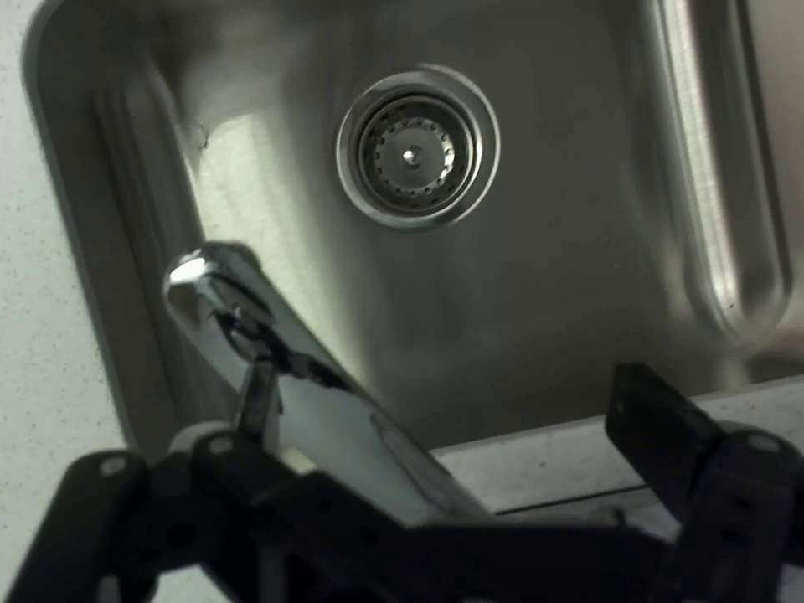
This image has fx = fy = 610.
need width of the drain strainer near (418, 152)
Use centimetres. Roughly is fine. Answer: roughly 12 centimetres
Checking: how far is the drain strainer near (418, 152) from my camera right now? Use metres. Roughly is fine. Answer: The depth is 0.46 metres.
